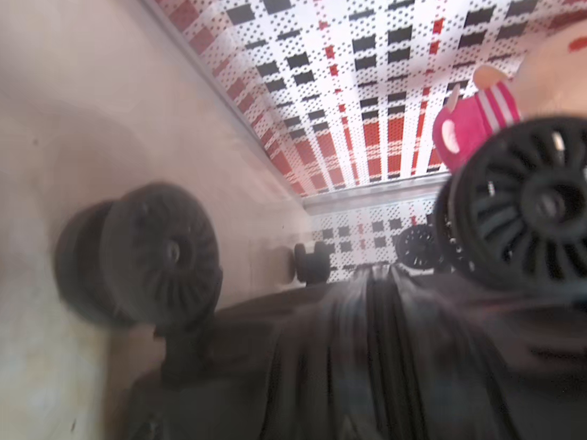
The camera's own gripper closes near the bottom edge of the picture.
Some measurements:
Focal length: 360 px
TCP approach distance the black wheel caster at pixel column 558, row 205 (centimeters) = 3.5
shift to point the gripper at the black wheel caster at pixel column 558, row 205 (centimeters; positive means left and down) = [-9.0, -4.6]
